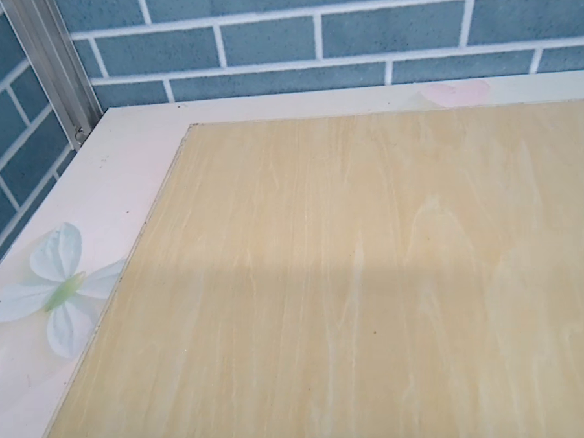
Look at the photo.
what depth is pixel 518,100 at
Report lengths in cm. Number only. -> 35.1
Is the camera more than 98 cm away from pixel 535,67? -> no
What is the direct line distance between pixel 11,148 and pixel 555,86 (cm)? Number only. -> 45.2
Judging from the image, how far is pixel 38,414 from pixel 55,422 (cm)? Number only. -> 2.0
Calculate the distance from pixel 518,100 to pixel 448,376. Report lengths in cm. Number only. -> 25.1
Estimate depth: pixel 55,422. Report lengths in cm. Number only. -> 18.3
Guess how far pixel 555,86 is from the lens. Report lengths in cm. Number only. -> 35.7
